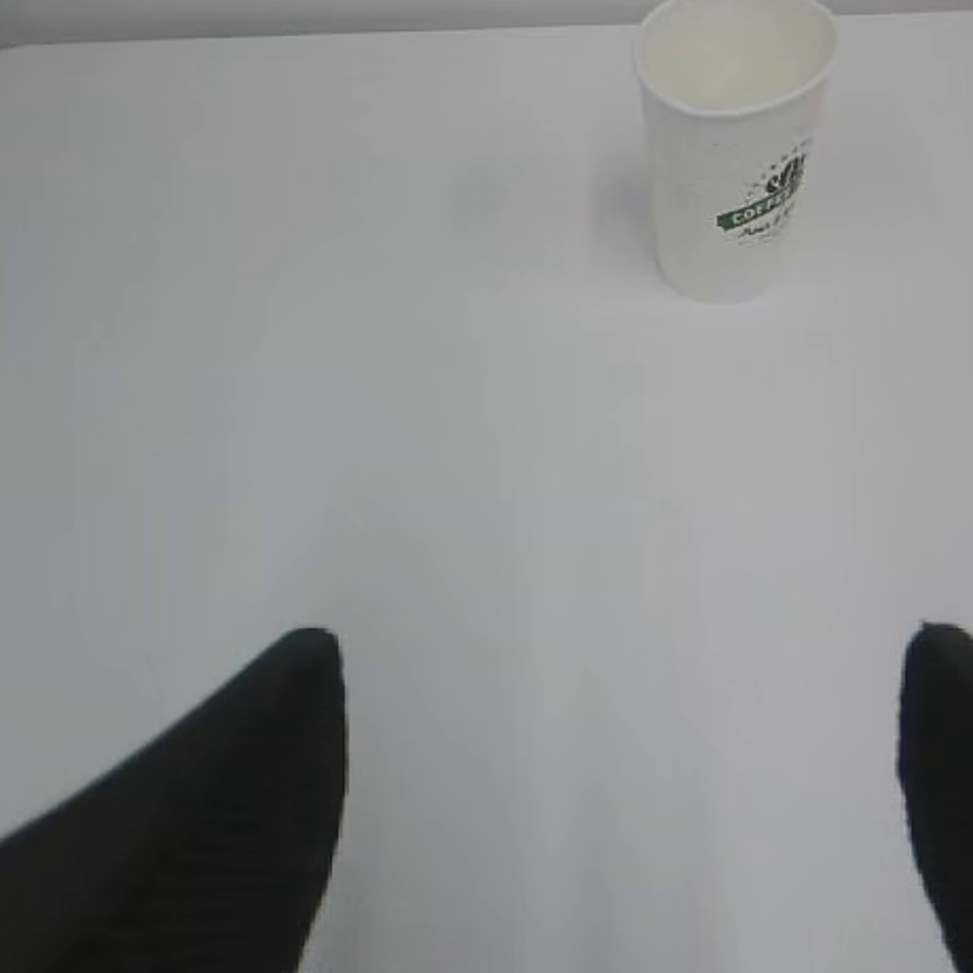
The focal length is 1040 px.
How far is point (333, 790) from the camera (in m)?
0.12
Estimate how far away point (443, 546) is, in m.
0.41
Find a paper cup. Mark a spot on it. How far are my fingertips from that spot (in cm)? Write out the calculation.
Where the fingertips would meet: at (623, 704), depth ≈ 12.0 cm
Paper cup: at (732, 53), depth ≈ 45.9 cm
Ahead = object depth - fingertip depth = 45.9 - 12.0 = 33.9 cm
Right of the fingertips ≈ 5.5 cm
Down from the fingertips ≈ -19.7 cm
Straight-line distance = √(ahead² + right² + down²) = √(33.9² + 5.5² + (-19.7)²) = 39.6 cm
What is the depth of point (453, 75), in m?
0.60
